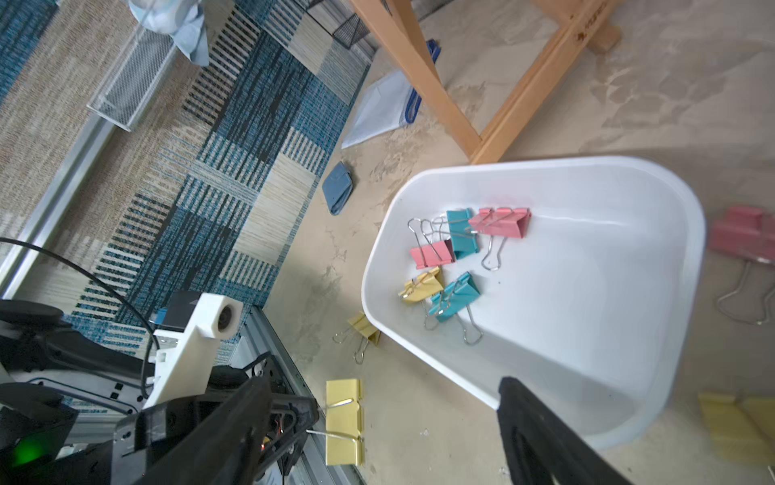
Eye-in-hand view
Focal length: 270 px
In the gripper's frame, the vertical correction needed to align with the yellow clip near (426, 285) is 0.088 m down.
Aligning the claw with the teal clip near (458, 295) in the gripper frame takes 0.073 m right and 0.077 m down.
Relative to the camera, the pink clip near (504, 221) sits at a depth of 0.263 m.
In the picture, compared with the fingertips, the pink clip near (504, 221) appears higher.
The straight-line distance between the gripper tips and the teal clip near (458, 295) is 0.187 m.
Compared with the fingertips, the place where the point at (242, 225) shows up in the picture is higher.
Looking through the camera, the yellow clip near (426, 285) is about 0.301 m away.
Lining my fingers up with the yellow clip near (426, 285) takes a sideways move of 0.046 m right.
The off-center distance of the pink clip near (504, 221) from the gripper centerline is 0.116 m right.
